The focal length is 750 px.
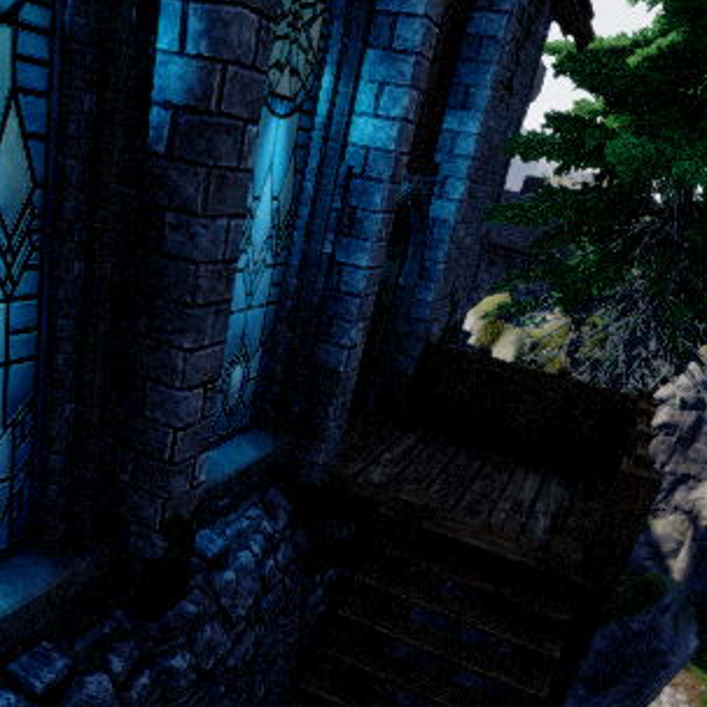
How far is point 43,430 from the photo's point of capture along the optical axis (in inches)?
155

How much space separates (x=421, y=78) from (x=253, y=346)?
2.64 m

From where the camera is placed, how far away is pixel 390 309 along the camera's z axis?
32.1 feet

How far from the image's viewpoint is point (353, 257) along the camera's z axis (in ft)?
23.1

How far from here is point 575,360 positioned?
1692 centimetres

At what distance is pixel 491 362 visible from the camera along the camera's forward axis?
10.0 m

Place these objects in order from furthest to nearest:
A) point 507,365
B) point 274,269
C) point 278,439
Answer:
point 507,365 → point 278,439 → point 274,269

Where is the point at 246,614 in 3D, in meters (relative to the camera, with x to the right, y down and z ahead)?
(-0.90, 2.19, 5.89)

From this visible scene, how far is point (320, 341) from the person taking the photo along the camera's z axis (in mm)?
7272

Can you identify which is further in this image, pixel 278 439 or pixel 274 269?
pixel 278 439

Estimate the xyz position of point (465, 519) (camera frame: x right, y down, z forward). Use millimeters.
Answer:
(1083, 1674, 7383)

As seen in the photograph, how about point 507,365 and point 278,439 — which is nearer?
point 278,439

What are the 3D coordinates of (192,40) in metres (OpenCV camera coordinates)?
(-0.83, -1.50, 4.02)

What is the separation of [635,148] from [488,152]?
2.87 metres

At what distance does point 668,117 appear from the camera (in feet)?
39.8

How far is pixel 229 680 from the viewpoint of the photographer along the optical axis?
18.7 ft

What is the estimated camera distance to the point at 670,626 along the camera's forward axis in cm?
1094

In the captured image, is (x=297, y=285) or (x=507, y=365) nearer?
(x=297, y=285)

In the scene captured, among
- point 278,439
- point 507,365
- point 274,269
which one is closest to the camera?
point 274,269

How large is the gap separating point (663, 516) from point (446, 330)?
16.6 metres

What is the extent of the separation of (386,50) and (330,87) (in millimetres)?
730

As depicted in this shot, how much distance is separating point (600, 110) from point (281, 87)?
13.6m

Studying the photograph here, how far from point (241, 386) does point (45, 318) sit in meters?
2.64
